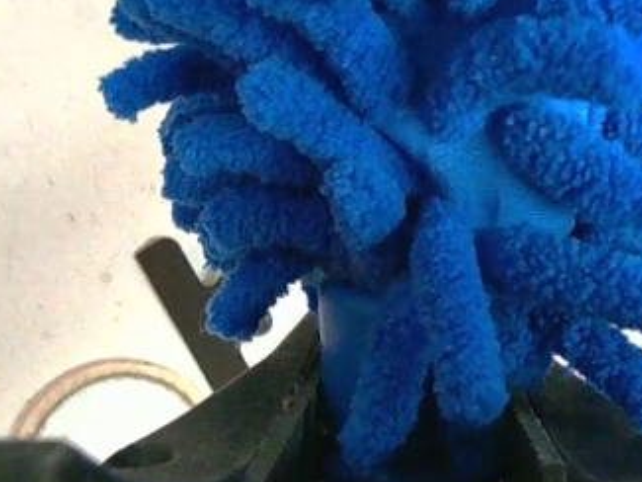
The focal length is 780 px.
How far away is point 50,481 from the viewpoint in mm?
36

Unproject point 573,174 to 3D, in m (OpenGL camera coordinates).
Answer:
(0.029, 0.008, -0.086)

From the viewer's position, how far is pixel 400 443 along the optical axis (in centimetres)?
9.6

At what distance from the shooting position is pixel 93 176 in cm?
42.1

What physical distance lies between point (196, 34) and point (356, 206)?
1.16 inches

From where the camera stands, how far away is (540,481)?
7.1 cm

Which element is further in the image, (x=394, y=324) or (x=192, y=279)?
(x=192, y=279)

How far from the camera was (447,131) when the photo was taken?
8.8 centimetres

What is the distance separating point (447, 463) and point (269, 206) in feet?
0.129

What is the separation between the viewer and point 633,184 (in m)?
0.083

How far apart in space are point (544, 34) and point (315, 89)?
0.086ft

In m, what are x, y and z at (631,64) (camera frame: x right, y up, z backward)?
(0.032, 0.018, -0.075)

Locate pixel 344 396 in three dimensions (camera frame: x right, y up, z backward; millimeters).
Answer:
(3, -20, -102)

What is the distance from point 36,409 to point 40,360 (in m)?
0.025

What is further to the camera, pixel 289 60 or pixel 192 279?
pixel 192 279

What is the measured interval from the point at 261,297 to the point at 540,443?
0.044 meters

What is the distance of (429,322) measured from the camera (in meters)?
0.090

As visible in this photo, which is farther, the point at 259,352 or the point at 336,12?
the point at 259,352

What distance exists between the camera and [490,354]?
0.294 ft

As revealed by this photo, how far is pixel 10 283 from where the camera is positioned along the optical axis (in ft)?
1.305

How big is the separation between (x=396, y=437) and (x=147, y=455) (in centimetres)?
3.1
